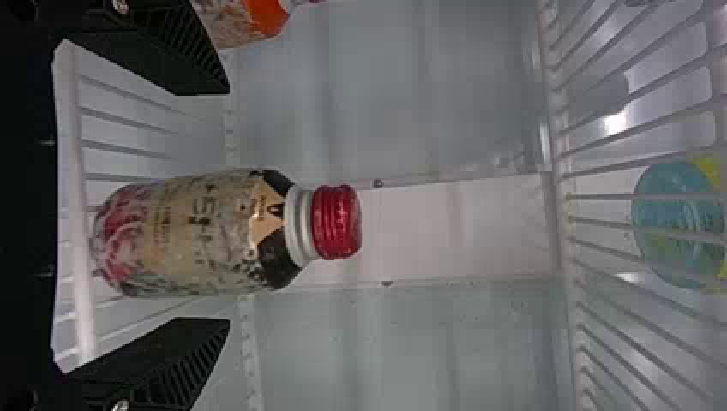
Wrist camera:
Tell me how far into the scene the dark-red-capped bottle at (198, 233) sits, measured from the camera. Use millimetres. A rough figure will do. Tell me briefly. In camera coordinates, the dark-red-capped bottle at (198, 233) has a depth of 172 mm.
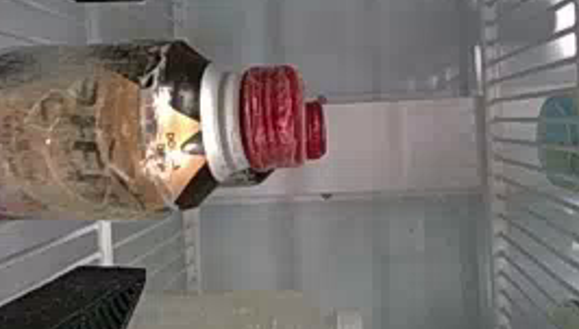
Tell me how far into the scene the red-capped bottle at (68, 133) sits, measured from the camera. Use millimetres. A rough figure will do. Tell me briefly. In camera coordinates, the red-capped bottle at (68, 133) has a depth of 148 mm.
